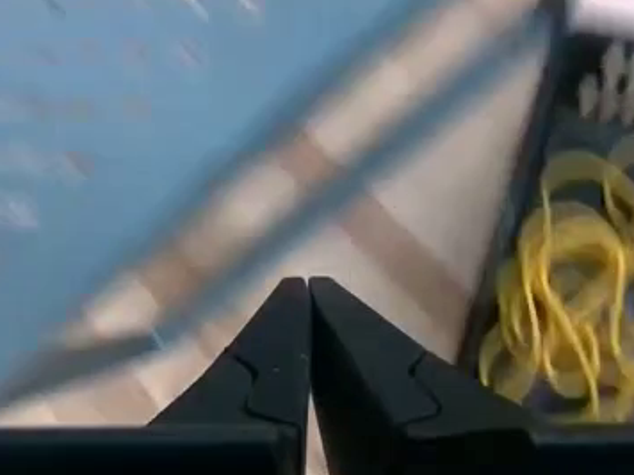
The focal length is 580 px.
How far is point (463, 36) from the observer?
0.770ft

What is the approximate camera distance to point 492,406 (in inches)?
2.55

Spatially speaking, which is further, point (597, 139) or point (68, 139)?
point (68, 139)

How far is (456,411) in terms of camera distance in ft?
0.208

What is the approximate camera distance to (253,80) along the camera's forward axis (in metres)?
0.250

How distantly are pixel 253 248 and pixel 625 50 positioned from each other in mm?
163

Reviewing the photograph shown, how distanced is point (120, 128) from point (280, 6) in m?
0.092

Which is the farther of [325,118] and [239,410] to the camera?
[325,118]

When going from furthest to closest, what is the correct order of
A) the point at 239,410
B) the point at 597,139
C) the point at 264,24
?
the point at 264,24 → the point at 597,139 → the point at 239,410

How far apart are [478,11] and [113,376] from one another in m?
0.223

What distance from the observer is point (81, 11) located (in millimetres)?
264

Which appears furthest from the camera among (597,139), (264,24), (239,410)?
(264,24)

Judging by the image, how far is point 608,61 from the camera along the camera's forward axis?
22.5cm

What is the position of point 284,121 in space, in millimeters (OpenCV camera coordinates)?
(-15, -50, 248)

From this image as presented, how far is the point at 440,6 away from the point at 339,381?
0.196 m

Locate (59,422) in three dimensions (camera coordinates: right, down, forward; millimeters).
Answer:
(-123, 88, 268)

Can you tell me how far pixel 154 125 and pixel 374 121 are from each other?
3.94 inches

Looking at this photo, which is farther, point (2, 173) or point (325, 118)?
point (2, 173)

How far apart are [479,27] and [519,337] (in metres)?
0.122

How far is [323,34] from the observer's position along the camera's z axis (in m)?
0.245

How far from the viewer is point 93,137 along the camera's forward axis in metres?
0.264

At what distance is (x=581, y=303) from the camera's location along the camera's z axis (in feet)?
0.740

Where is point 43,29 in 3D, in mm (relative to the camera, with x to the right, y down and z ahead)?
(-134, -102, 268)
